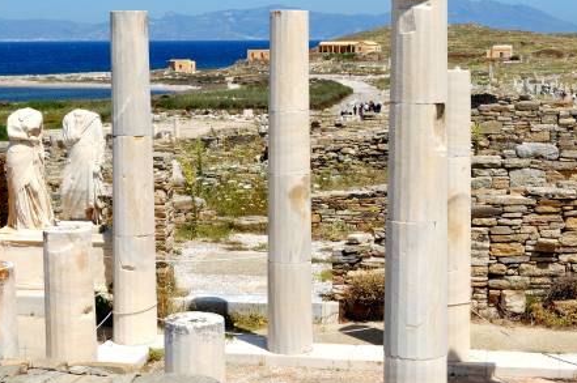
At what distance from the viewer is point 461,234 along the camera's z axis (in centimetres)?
1164

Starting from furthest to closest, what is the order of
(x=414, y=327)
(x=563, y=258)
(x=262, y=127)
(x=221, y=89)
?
(x=221, y=89)
(x=262, y=127)
(x=563, y=258)
(x=414, y=327)

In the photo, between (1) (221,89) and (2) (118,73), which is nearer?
(2) (118,73)

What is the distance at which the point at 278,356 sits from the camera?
11.8 meters

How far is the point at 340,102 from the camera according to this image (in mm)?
48917

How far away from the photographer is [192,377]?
8011 mm

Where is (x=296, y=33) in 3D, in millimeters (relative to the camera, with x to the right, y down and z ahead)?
(84, -1695, 11495)

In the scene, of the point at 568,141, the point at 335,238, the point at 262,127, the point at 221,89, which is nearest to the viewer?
the point at 335,238

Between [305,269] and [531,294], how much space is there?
3.31 m

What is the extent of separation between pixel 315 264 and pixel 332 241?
62.6 inches

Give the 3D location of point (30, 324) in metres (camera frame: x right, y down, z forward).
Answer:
(-3.16, 1.63, 13.19)

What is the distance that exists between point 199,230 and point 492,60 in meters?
45.9

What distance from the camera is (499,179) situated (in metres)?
18.7

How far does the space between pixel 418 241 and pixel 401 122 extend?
3.11 ft

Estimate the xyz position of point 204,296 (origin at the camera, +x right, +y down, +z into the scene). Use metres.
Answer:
(-1.06, 1.33, 13.65)

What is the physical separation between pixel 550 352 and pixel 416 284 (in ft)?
13.4

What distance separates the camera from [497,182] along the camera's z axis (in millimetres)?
18661

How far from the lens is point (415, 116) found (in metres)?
8.43

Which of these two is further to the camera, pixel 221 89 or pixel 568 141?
pixel 221 89

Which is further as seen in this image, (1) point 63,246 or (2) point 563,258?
(2) point 563,258

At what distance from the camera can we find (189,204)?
1987 cm

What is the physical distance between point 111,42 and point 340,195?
7699 mm

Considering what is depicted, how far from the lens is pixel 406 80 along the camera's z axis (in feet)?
27.6
